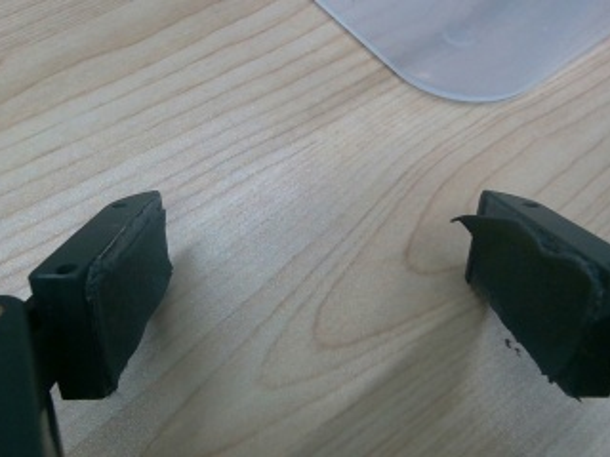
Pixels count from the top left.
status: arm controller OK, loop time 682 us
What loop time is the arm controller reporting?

The arm controller reports a loop time of 682 us.

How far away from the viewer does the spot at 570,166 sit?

12.5 centimeters

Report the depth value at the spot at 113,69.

13.2 centimeters

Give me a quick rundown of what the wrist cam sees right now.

The view is mostly a light wood-grain surface with two dark gripper fingers, one at each side. A translucent plastic item with a rounded corner pokes in at the top right. Nothing is between the fingers.

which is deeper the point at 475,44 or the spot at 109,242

the point at 475,44

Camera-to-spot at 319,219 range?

11.4 centimeters

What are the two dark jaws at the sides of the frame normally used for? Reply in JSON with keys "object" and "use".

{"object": "gripper fingers", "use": "grasping and holding objects"}

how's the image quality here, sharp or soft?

Slightly soft and grainy

